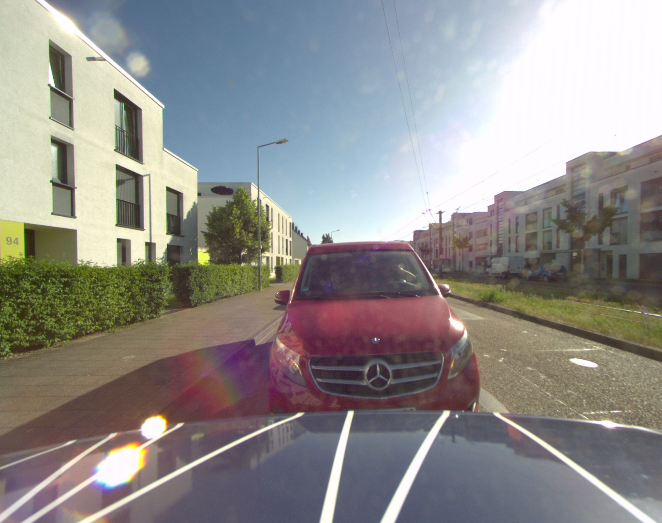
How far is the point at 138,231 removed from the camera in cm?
1282

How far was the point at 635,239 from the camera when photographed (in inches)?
909

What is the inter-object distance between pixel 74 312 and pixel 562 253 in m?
41.2

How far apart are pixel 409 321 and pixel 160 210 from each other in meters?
14.7

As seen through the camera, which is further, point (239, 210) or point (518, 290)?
point (239, 210)

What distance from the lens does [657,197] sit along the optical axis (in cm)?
2151

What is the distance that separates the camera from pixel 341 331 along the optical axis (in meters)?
2.49

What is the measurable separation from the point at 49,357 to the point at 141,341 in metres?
1.33

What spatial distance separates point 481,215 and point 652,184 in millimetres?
34115

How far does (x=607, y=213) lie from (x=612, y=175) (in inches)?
327

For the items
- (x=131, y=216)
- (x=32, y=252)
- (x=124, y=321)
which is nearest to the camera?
(x=124, y=321)

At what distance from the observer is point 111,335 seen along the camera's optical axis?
6732mm

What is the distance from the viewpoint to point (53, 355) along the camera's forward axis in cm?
529

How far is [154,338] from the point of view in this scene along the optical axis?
6445 millimetres

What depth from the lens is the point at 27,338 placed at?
5038 millimetres

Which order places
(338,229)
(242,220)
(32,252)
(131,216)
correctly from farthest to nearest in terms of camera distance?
(338,229), (242,220), (131,216), (32,252)

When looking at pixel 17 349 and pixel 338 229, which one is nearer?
pixel 17 349

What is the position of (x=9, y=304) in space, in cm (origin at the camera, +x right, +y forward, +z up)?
(-488, 471, -67)

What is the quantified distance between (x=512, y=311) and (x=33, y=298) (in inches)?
417

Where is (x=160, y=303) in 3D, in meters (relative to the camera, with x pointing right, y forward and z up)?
(-4.51, 7.96, -1.13)

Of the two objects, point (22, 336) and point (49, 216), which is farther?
point (49, 216)

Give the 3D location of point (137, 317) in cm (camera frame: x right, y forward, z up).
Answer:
(-473, 737, -140)

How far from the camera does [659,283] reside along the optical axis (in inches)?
723
